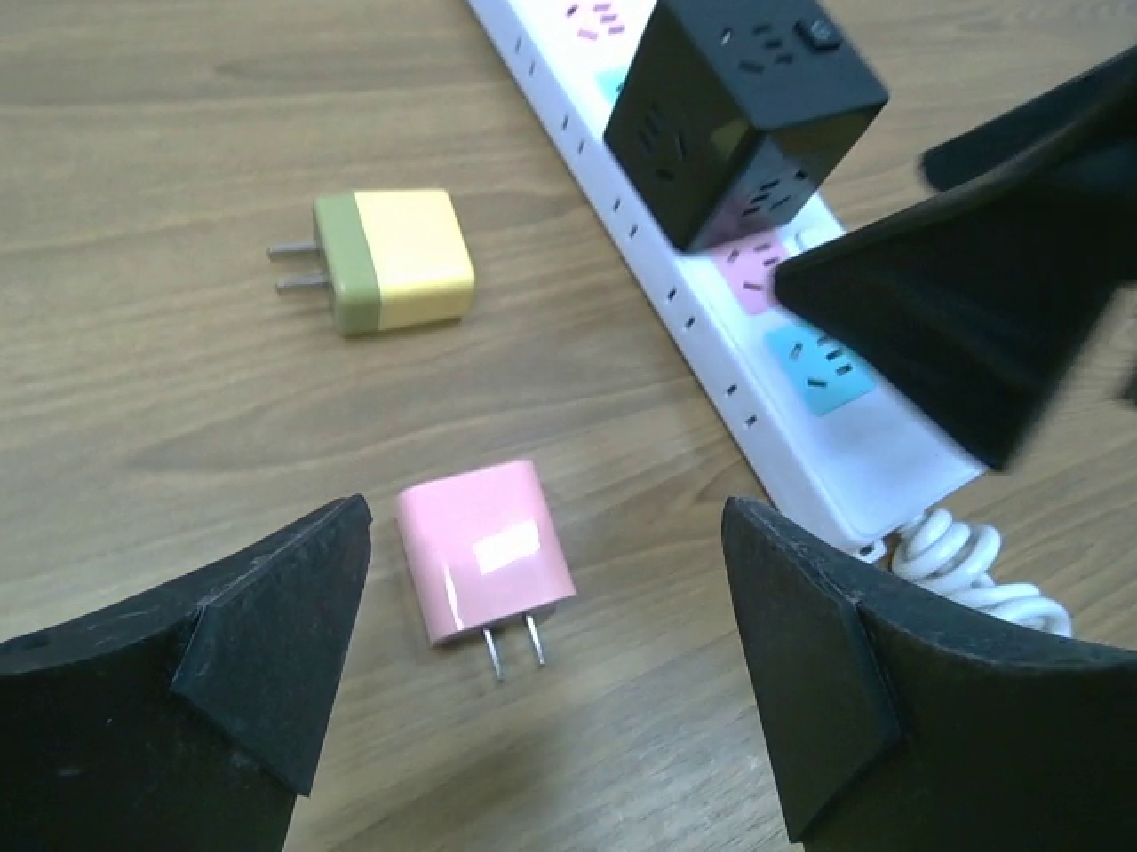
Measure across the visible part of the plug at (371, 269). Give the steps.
Real span ≈ 4.4 cm
Edges: (359, 192), (382, 331)
Span in the image = √((382 - 359)² + (331 - 192)²) = 141 px
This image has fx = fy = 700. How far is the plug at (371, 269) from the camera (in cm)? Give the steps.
Depth = focal length × real span / span in the image = 700 × 4.4 / 141 = 21.8 cm
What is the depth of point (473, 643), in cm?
20.5
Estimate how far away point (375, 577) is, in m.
0.20
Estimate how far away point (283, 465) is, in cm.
21.0
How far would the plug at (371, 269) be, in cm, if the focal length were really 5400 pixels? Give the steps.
Depth = focal length × real span / span in the image = 5400 × 4.4 / 141 = 168.5 cm
